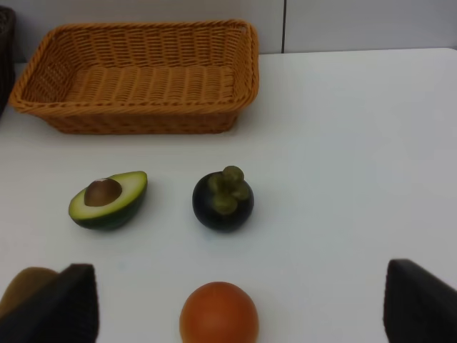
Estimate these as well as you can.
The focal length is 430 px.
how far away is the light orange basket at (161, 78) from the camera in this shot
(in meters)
That's 0.654 meters.
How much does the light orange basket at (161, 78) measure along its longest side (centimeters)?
30.2 centimeters.
